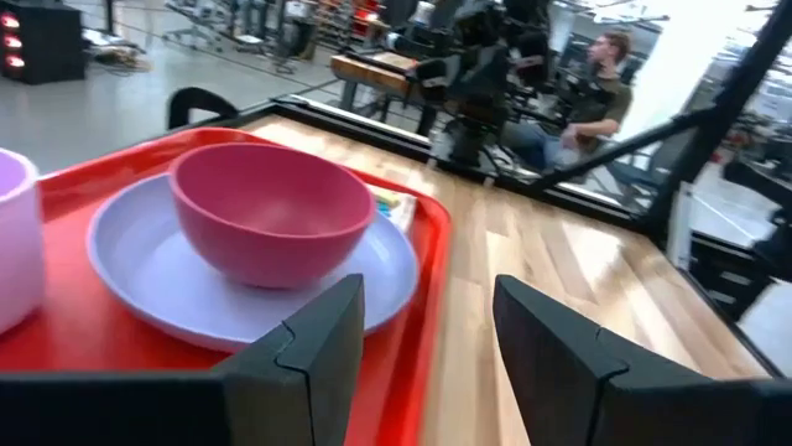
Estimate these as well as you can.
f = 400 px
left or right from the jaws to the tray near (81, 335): left
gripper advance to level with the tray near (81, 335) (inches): 4.2
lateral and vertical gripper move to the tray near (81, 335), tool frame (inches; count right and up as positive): [-8.1, -3.5]
